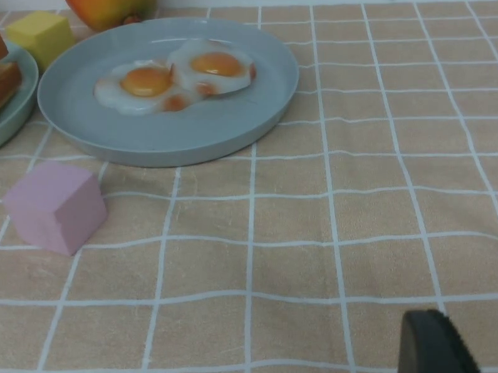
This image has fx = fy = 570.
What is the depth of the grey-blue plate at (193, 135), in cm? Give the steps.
Actual span ≈ 18.4 cm
Edges: (37, 99), (296, 86)
Apparent span = √((296 - 37)² + (99 - 86)²) = 259 px
Distance = focal length × actual span / apparent span = 570 × 18.4 / 259 = 40.5 cm
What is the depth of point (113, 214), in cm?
33.5
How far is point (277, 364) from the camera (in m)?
0.261
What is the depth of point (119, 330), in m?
0.277
